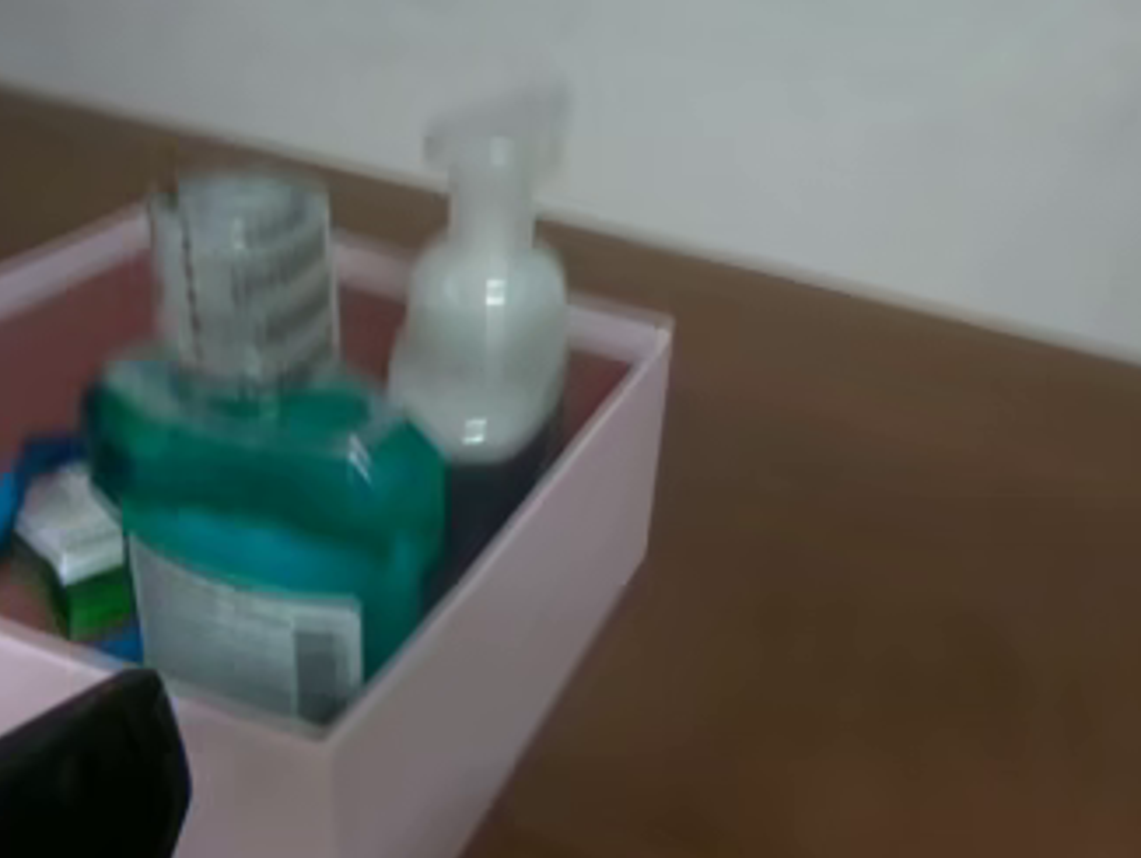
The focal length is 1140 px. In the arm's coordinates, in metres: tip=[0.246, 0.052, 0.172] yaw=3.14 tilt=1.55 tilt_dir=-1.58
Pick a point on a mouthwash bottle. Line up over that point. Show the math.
Mouthwash bottle: at (267, 474)
Going straight down, the gripper lands: below the picture
Offset right in the picture ≈ -0.081 m
Offset up in the picture ≈ 0.111 m
Picture right, in the arm's axes = (cos(yaw), sin(yaw)) = (cos(3.14), sin(3.14)) = (-1.000, 0.002)
Picture up, in the arm's axes = (-sin(yaw), cos(yaw)) = (-0.002, -1.000)
Move = offset right × picture right + offset up × picture up = -0.081 × (-1.000, 0.002) + 0.111 × (-0.002, -1.000) = (0.081, -0.111) m
New position = tip + move = (0.246, 0.052) + (0.081, -0.111) = (0.327, -0.059) m
Length of the move = √(0.081² + (-0.111)²) = 0.137 m
Already lined up (within 0.02 m)? 0.137 ≥ 0.02, so no
